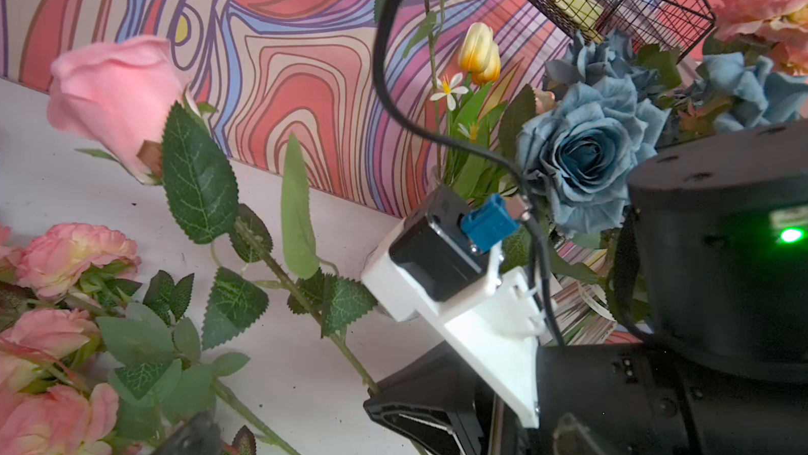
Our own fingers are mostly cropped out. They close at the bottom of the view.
For a straight-on approach to the pink rose, shift the end effector 108 millimetres to the left and 75 millimetres up.
